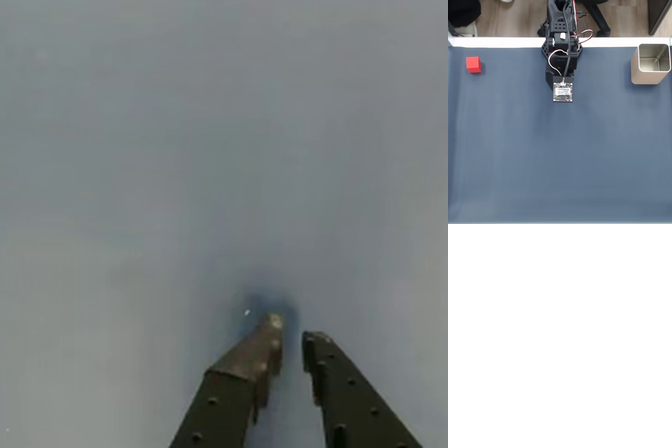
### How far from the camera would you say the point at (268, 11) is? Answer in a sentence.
The distance from the camera to the point at (268, 11) comes out to 5.8 inches.

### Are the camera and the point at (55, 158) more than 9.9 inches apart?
No.

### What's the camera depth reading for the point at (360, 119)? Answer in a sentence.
The distance between the lens and the point at (360, 119) is 5.8 inches.

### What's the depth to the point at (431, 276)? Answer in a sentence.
Seen from the camera, the point at (431, 276) lies at a depth of 5.8 inches.

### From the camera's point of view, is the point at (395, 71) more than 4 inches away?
Yes.

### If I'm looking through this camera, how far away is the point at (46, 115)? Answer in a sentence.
In camera coordinates, the point at (46, 115) has a depth of 6.0 inches.

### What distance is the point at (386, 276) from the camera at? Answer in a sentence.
The estimated depth of the point at (386, 276) from the camera is 5.9 inches.

